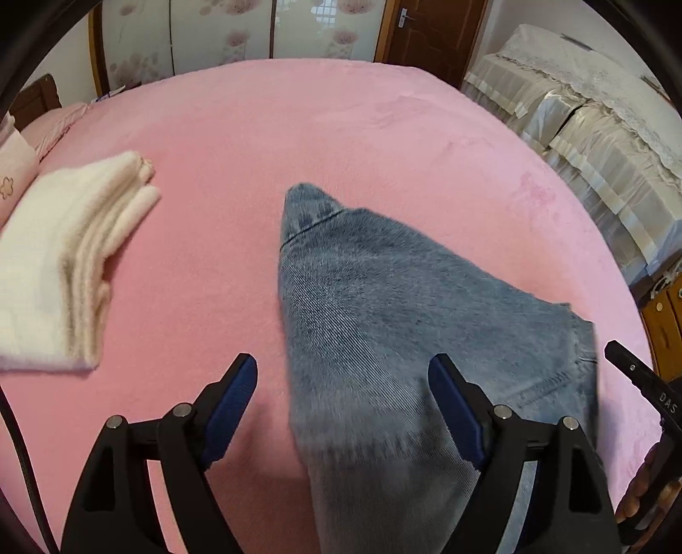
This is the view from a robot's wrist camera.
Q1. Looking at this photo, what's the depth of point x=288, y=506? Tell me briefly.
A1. I'd estimate 10.6 centimeters.

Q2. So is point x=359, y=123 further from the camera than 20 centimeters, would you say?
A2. yep

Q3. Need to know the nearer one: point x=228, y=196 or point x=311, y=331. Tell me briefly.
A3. Point x=311, y=331 is in front.

